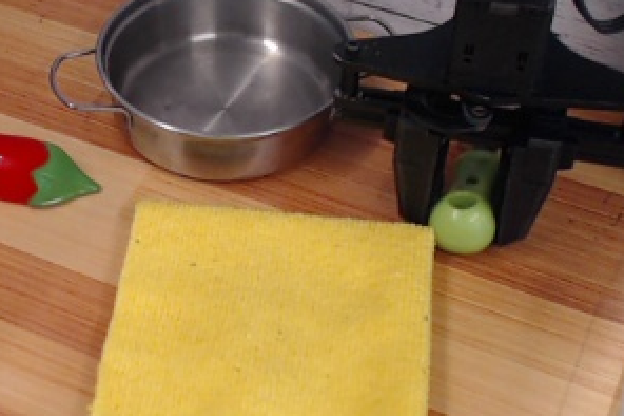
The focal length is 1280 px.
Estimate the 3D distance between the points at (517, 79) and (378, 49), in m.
0.048
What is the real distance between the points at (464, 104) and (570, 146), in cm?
3.7
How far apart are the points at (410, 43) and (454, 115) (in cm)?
2.8
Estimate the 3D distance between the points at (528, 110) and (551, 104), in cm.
2.1
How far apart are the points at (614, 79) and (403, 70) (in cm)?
6.7
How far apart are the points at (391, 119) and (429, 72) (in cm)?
2.6
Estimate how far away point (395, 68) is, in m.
0.423
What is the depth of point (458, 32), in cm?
40.1
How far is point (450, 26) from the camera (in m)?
0.438
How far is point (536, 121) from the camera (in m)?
0.428
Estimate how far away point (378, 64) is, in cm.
42.5
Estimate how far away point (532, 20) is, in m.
0.390
